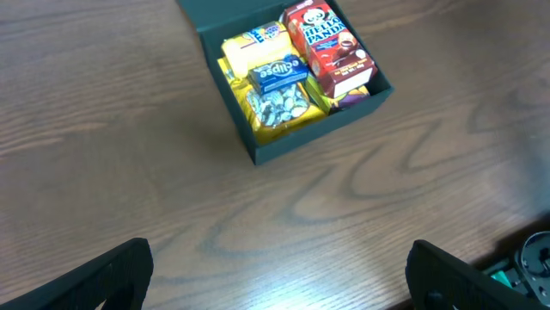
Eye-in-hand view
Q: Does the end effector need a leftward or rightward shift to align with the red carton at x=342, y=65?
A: Right
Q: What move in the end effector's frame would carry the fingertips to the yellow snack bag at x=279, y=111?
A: Right by 0.3 centimeters, down by 4.4 centimeters and forward by 30.7 centimeters
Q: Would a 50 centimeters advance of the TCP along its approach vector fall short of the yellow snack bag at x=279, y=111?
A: No
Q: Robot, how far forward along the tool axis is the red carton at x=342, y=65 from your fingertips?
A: 29.0 centimeters
